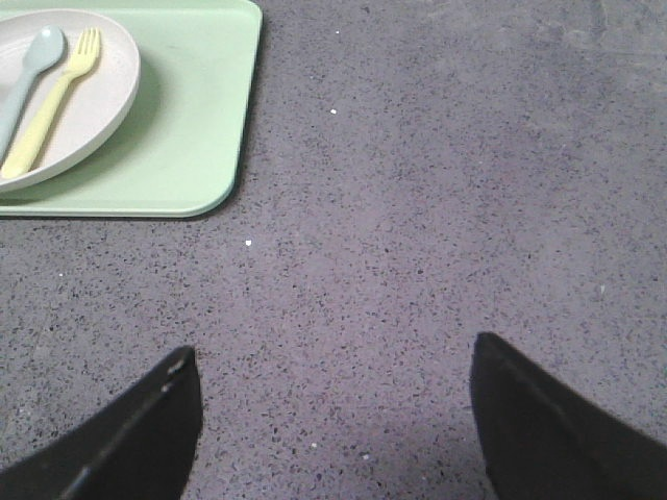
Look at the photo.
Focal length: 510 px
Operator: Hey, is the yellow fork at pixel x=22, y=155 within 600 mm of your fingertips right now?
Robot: yes
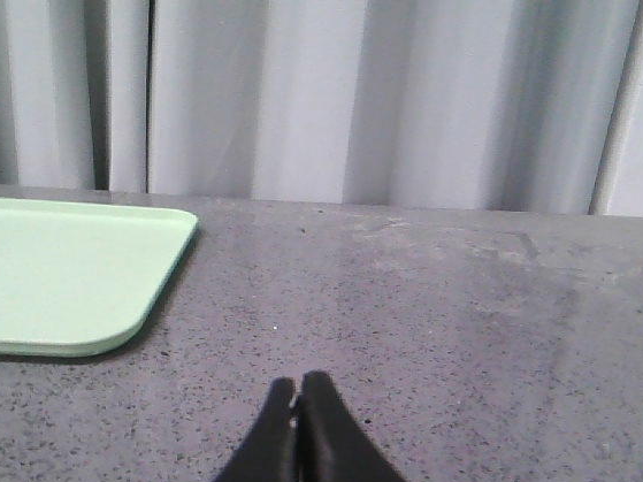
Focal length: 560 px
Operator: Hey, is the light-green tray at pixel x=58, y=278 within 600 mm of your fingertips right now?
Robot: yes
